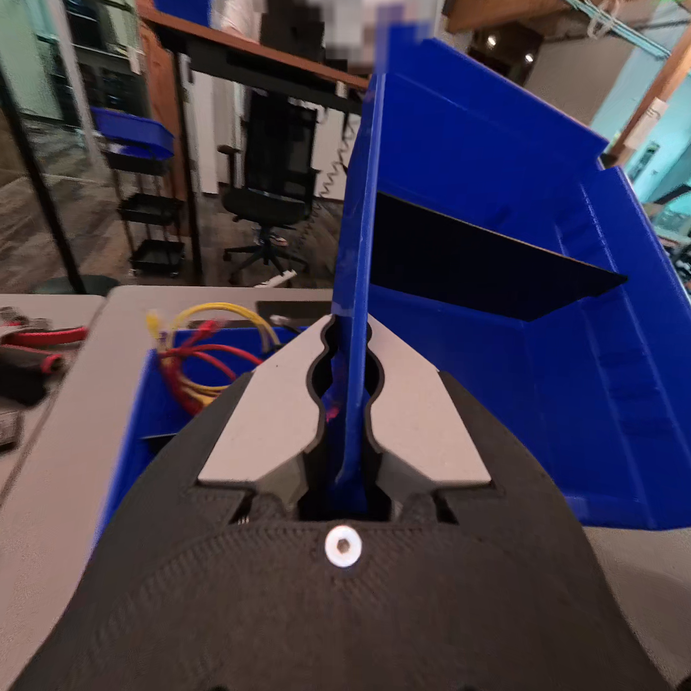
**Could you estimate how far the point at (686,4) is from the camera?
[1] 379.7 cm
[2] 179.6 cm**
[1] 379.7 cm

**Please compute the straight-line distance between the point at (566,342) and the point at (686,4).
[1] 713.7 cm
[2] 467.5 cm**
[1] 713.7 cm

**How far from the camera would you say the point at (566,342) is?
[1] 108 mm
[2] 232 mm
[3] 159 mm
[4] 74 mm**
[2] 232 mm

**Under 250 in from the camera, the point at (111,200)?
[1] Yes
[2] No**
[1] Yes

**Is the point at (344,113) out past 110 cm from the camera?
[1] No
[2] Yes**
[2] Yes

